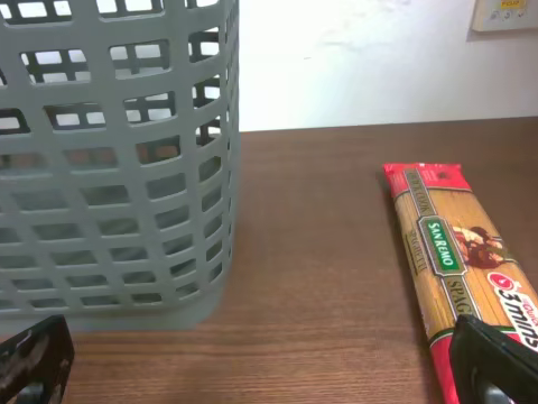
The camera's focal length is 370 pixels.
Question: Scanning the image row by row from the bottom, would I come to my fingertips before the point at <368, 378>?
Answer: no

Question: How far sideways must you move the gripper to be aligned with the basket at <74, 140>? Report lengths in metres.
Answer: 0.091 m to the left

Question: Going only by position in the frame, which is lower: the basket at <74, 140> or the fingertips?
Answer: the fingertips

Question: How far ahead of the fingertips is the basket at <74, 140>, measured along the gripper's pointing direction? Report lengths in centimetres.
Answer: 9.7 cm

